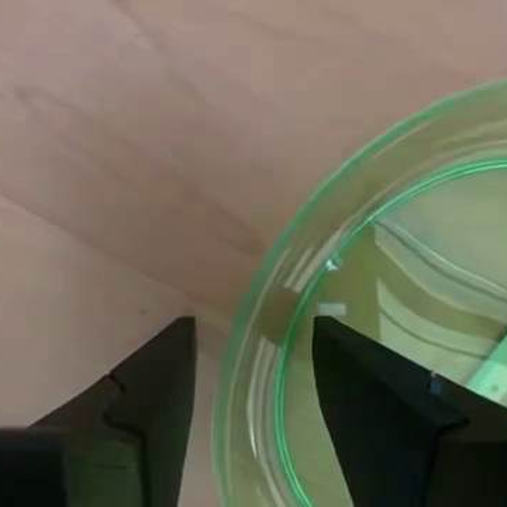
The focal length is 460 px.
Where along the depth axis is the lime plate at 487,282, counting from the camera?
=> 118 millimeters.
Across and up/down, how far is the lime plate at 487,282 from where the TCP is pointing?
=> Right 62 millimeters, up 8 millimeters.
